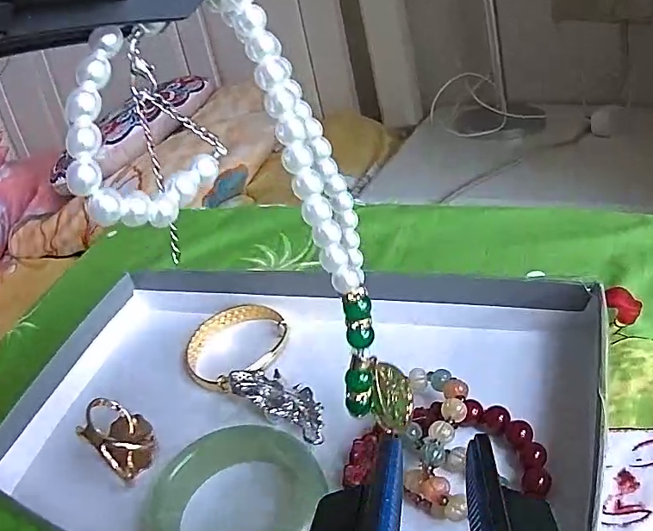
Distance (the silver brooch located at 280,400, the white jewelry box located at 513,322)	114 mm
the white jewelry box located at 513,322 camera depth	238 mm
sensor-to-silver brooch located at 280,400 distance	233 mm
point 44,106 camera distance	1437 mm
est. distance point 574,165 to point 559,327	517 mm
measured depth of point 559,327	227 mm
